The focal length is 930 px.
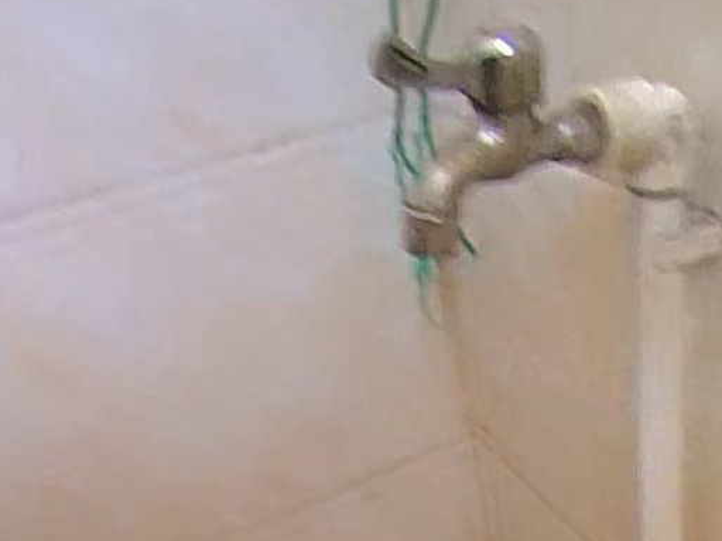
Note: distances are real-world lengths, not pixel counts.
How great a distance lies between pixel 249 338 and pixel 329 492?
0.151m

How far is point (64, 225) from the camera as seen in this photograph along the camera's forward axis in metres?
0.613

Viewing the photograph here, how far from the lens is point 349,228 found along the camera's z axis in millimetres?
689

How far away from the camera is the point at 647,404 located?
47.7 cm

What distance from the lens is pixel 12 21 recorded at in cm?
54.4

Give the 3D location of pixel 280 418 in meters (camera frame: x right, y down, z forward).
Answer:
(-0.061, 0.115, 0.731)

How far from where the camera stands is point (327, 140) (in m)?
0.638

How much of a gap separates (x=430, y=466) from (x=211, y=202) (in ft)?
1.061

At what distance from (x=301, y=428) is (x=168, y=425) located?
105 mm

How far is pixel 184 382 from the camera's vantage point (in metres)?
0.690

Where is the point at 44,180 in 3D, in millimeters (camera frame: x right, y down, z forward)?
(-193, -56, 597)

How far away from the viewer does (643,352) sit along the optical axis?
0.459 metres

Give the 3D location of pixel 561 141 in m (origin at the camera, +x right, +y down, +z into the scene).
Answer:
(0.082, -0.052, 0.371)

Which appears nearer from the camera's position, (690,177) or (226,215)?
(690,177)

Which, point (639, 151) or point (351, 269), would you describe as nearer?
point (639, 151)

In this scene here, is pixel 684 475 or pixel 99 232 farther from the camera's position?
pixel 99 232

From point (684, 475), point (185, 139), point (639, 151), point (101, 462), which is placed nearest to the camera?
point (639, 151)

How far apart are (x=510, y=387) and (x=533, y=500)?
130 mm

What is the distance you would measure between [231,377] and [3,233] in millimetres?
192

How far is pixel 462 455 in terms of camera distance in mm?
810

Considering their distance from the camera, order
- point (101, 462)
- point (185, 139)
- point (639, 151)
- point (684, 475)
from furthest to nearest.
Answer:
point (101, 462) → point (185, 139) → point (684, 475) → point (639, 151)

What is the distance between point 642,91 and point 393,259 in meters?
0.346

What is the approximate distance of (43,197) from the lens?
0.601 meters
